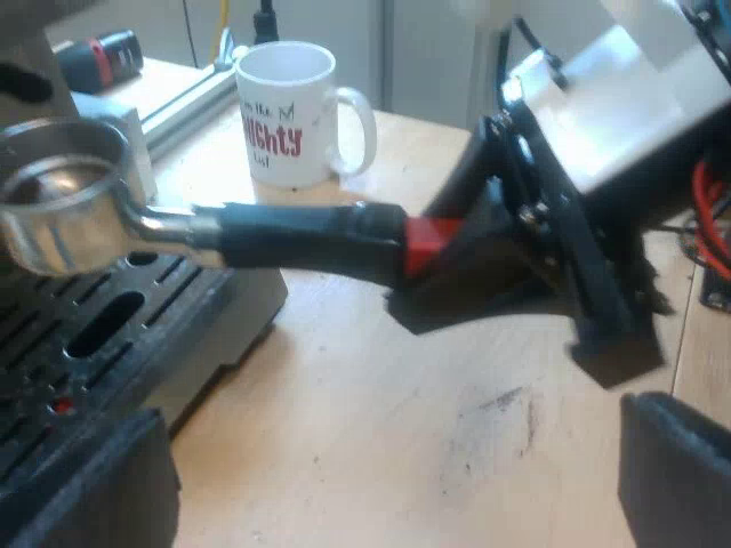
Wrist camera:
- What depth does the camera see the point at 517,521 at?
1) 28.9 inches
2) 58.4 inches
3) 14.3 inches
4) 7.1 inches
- 3
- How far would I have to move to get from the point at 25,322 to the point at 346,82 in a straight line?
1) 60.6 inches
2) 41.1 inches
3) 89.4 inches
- 2
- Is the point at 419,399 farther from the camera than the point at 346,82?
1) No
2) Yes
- 1
